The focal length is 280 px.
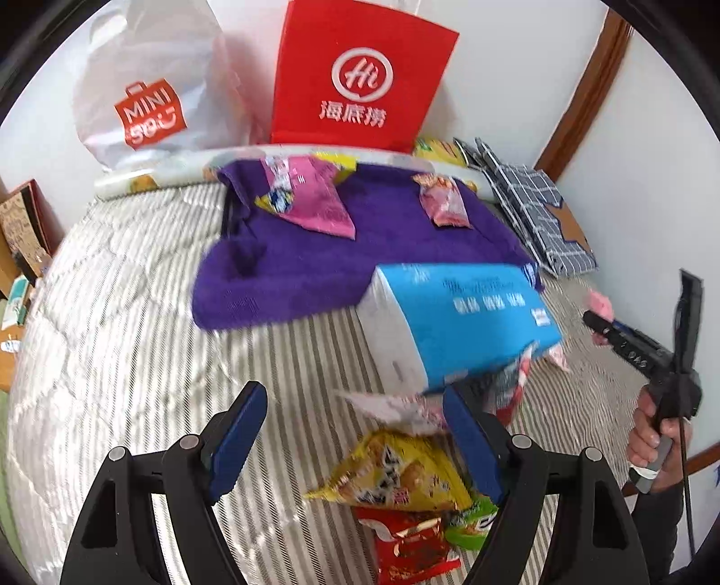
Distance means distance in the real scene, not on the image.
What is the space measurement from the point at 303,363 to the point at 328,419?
0.043 metres

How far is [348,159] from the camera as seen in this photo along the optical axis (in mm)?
264

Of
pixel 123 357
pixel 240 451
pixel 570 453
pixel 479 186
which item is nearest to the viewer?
pixel 240 451

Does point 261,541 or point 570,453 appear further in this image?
point 570,453

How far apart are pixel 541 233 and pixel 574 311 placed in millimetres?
131

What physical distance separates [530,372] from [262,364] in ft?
0.806

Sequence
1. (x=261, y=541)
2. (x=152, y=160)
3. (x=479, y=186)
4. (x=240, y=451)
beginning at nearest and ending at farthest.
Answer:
(x=240, y=451) < (x=261, y=541) < (x=152, y=160) < (x=479, y=186)

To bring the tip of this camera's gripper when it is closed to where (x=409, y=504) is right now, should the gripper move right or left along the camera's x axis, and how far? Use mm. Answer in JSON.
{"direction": "right", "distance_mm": 27}

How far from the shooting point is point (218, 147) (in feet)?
0.941

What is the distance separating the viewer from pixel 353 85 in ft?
0.929

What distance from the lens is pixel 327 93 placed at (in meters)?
0.288

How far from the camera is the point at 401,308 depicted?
0.531 ft

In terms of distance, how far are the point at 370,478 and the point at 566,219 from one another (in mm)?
631

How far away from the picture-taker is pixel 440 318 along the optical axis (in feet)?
0.534

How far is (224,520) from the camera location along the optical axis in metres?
0.114

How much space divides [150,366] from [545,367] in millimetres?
363

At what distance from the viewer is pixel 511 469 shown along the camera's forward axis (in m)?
0.061

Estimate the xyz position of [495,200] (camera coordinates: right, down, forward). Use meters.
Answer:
(0.260, -0.207, 0.435)

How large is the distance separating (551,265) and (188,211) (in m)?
0.494

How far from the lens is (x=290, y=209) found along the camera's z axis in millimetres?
250

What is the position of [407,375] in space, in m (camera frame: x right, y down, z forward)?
(0.031, 0.037, 0.159)

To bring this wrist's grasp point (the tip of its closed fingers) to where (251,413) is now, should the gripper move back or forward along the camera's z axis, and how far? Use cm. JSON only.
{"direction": "back", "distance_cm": 3.8}

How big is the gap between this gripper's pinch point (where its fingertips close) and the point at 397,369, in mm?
47

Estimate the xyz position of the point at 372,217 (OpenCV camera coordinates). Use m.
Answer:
(0.020, -0.109, 0.306)

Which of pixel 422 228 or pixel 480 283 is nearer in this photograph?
pixel 480 283

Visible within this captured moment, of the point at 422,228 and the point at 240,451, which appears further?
the point at 422,228

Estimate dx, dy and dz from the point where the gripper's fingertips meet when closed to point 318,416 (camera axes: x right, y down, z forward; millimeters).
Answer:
(-23, 33, 40)
